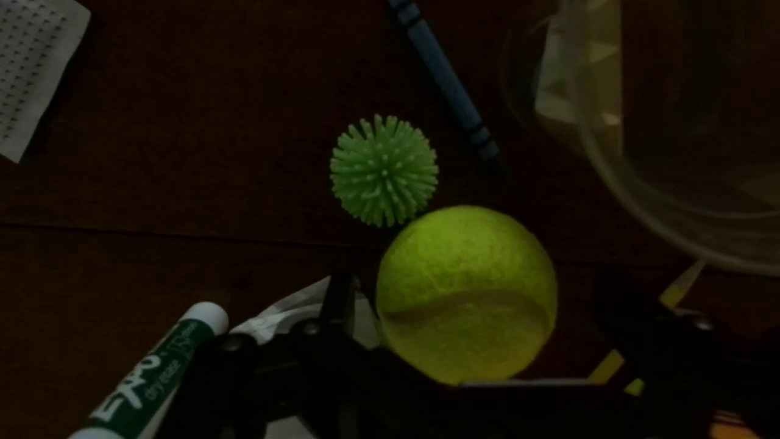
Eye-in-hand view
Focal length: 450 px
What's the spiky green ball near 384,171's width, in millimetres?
around 39 mm
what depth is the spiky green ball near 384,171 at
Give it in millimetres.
around 158 mm
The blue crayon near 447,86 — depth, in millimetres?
around 170 mm
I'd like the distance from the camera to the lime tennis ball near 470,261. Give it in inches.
around 5.4 in
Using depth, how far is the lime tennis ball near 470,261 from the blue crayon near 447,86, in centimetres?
around 7.2 cm
